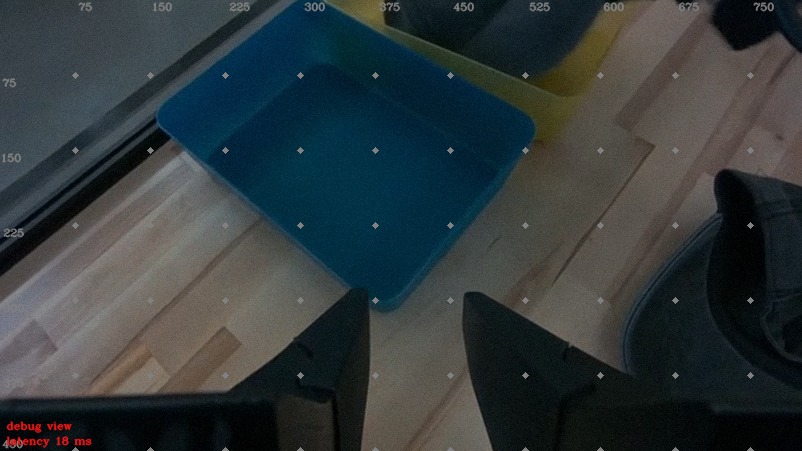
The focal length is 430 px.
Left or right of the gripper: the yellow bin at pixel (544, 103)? right
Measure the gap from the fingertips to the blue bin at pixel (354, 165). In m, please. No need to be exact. 0.31 metres
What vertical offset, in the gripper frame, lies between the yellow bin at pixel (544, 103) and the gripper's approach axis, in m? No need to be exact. up: 0.04 metres
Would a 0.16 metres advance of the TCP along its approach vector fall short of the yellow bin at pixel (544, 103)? yes
